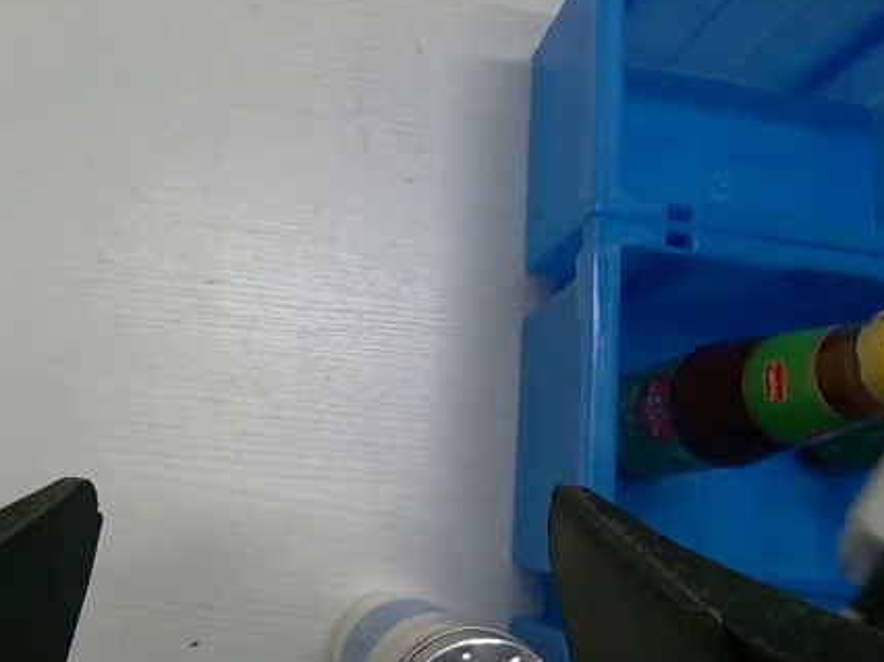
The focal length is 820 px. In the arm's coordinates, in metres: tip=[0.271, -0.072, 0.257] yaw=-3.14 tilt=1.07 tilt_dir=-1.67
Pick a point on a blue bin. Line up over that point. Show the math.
Blue bin: pixel (758, 75)
Going straight down, the gripper lands at: (245, 534)
Gap right in the picture ~ 0.275 m
Gap up in the picture ~ 0.252 m
Picture right, in the arm's axes = (cos(yaw), sin(yaw)) = (cos(-3.14), sin(-3.14)) = (-1.000, -0.002)
Picture up, in the arm's axes = (-sin(yaw), cos(yaw)) = (0.002, -1.000)
Move = gap right * picture right + gap up * picture up = 0.275 * (-1.000, -0.002) + 0.252 * (0.002, -1.000) = (-0.274, -0.253) m
Target = tip + move = (0.271, -0.072) + (-0.274, -0.253) = (-0.003, -0.325) m
Length of the move = sqrt((-0.274)**2 + (-0.253)**2) = 0.373 m
Already lined up (within 0.02 m)? 0.373 >= 0.02, so no
